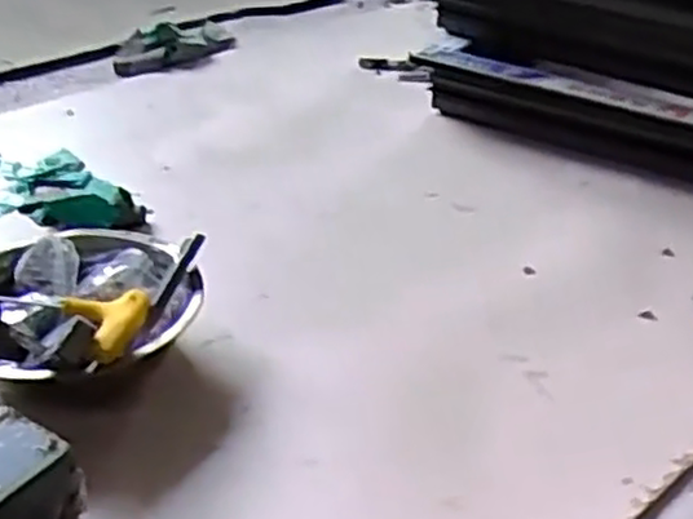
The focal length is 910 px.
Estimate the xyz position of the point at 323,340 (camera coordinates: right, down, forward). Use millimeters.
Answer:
(-18, 64, 718)

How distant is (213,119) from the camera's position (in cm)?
102.5

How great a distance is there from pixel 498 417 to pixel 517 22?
558 mm

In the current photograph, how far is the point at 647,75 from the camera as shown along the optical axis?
98.9 cm

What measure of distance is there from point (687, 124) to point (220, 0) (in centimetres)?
86.5

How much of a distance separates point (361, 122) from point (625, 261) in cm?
37.5

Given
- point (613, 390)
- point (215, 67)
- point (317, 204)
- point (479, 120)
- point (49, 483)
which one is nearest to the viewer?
point (49, 483)

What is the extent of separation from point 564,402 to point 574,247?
224 mm

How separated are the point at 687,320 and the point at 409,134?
1.323 feet

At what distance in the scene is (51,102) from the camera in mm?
1090

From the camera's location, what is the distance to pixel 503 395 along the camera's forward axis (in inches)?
26.19

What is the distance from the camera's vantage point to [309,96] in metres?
1.108

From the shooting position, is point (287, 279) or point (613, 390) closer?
point (613, 390)

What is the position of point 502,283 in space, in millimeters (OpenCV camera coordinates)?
(135, 21, 791)

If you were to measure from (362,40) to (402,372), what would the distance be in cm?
83.4

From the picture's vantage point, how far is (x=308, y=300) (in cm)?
75.5

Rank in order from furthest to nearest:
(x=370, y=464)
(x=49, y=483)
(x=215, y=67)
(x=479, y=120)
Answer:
(x=215, y=67) → (x=479, y=120) → (x=370, y=464) → (x=49, y=483)

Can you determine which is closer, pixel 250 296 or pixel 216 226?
pixel 250 296

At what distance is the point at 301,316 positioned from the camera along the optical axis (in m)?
0.738

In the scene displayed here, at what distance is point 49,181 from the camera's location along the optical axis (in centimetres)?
91.0

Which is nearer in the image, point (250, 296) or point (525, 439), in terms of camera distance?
point (525, 439)

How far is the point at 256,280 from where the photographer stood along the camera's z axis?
2.493 feet

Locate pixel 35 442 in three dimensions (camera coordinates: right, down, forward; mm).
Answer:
(-177, 104, 513)
